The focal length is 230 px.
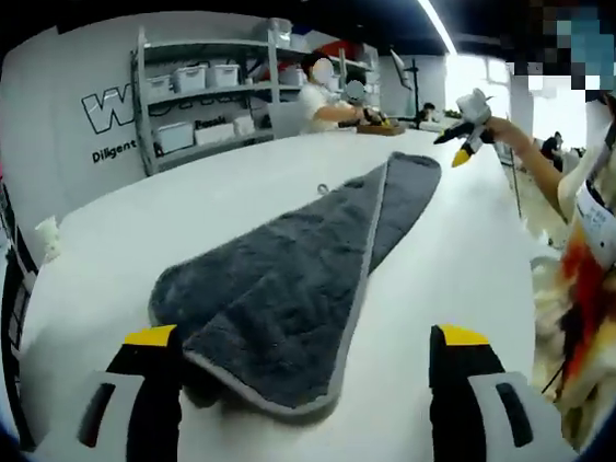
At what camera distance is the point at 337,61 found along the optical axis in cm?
309.4

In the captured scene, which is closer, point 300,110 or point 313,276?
point 313,276

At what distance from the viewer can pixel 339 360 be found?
154 mm

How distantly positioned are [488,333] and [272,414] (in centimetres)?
19.5

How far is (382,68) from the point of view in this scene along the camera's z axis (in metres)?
4.655

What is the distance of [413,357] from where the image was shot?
0.150 metres

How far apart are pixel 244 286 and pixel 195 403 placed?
0.129m

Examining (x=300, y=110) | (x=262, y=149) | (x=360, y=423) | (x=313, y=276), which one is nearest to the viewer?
(x=360, y=423)

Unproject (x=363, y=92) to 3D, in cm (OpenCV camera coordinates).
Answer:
(53.7, -131.2, 188.0)

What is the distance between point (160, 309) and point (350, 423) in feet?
0.666

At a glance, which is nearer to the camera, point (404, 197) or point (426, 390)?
point (426, 390)

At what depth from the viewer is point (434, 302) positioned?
0.645 feet

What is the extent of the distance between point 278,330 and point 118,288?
0.784 feet

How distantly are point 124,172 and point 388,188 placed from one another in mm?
2584

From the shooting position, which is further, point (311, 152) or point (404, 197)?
point (311, 152)

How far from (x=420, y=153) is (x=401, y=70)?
4.683ft

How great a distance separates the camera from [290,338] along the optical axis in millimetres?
164

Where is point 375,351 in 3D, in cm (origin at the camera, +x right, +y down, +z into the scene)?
(5.4, 9.6, 16.2)

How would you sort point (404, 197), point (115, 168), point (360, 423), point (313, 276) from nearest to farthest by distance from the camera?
point (360, 423) < point (313, 276) < point (404, 197) < point (115, 168)

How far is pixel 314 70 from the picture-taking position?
1424 millimetres

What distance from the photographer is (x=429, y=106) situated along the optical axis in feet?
12.026

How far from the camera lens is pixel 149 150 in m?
1.557

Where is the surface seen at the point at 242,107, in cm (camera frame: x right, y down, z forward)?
(-88.8, -167.1, 274.8)
